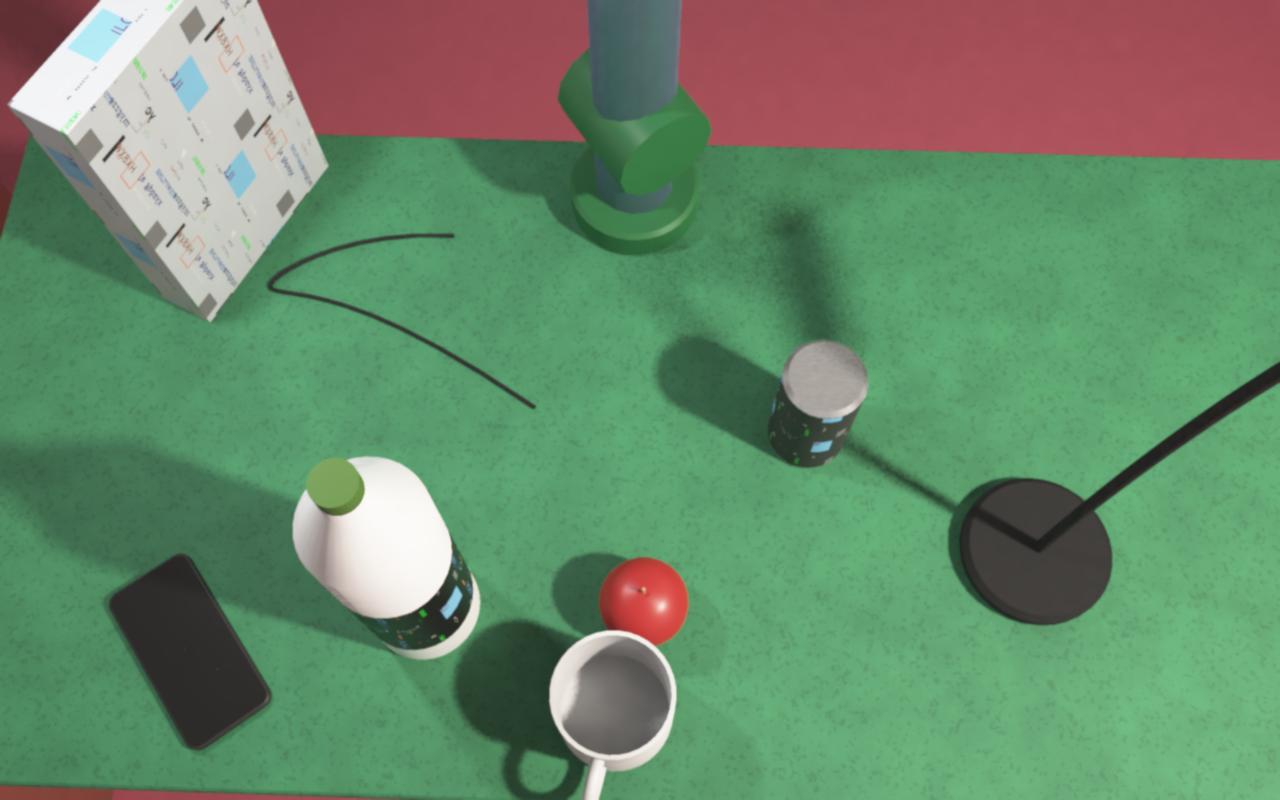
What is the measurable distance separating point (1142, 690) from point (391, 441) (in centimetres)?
64.5

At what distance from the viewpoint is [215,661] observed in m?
0.927

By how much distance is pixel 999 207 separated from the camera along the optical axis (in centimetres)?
109.6

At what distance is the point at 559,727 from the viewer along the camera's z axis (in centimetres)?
83.0

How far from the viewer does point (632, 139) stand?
924 millimetres

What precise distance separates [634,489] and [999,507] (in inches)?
11.87

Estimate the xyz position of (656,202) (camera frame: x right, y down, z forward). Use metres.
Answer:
(0.015, -0.176, 1.048)

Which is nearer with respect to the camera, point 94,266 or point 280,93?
point 280,93

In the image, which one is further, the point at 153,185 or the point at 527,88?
the point at 527,88

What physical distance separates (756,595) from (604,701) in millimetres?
149

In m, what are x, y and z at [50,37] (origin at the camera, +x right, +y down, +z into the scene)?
(-1.021, -0.628, 2.033)

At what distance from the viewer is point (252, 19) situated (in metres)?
0.912

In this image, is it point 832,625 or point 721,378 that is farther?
point 721,378

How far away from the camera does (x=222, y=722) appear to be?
0.909 metres

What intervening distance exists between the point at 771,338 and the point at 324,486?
1.615 feet

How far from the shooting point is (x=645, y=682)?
92.5cm

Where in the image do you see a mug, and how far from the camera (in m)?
(612,703), 0.919 m

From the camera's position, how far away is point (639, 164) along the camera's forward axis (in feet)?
3.100

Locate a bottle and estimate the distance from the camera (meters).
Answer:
[386, 555], 0.710 meters
